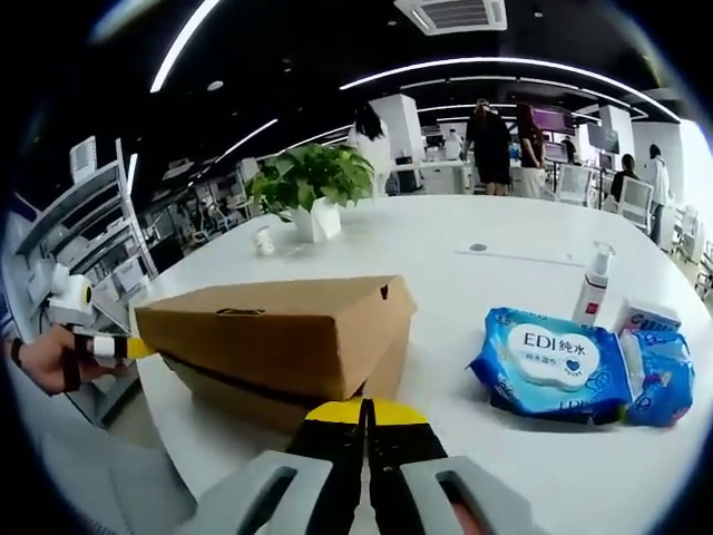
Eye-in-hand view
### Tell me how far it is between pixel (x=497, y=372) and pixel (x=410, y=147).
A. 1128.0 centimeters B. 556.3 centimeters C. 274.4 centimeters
B.

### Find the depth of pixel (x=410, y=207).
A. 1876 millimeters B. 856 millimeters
B.

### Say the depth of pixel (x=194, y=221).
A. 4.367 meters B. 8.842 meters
A.

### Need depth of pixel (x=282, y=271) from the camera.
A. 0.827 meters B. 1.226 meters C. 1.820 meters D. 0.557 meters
D.

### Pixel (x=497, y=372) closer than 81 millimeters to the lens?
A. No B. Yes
A.

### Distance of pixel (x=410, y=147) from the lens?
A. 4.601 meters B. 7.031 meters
A.

